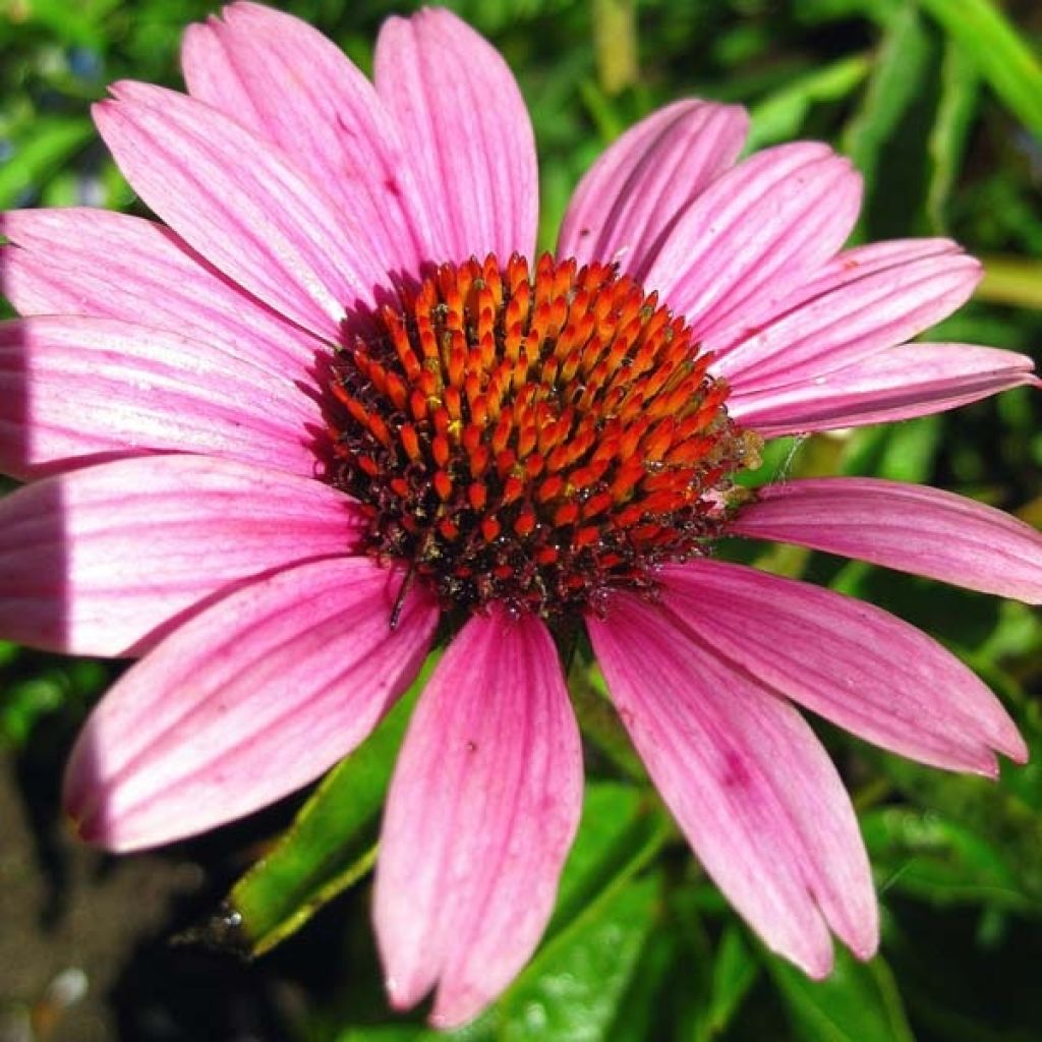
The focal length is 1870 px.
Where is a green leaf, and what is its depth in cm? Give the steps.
Pixel: (326, 836)
Endpoints: (248, 949), (436, 653)
Size in the image = sqrt((436 - 248)^2 + (949 - 653)^2) = 351 px
Actual size: about 2.9 cm
Distance = focal length * actual size / size in the image = 1870 * 2.9 / 351 = 15.5 cm
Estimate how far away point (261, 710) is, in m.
0.141
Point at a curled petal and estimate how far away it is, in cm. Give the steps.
Pixel: (478, 818)
Endpoints: (438, 1025), (519, 618)
Size in the image = sqrt((519 - 438)^2 + (1025 - 618)^2) = 415 px
Actual size: about 3.1 cm
Distance = focal length * actual size / size in the image = 1870 * 3.1 / 415 = 14.0 cm
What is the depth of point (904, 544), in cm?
15.8
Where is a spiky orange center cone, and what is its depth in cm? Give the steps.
Pixel: (533, 436)
Endpoints: (337, 401), (752, 461)
Size in the image = sqrt((752 - 337)^2 + (461 - 401)^2) = 419 px
Actual size: about 3.8 cm
Distance = focal length * actual size / size in the image = 1870 * 3.8 / 419 = 17.0 cm
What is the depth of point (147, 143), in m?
0.167
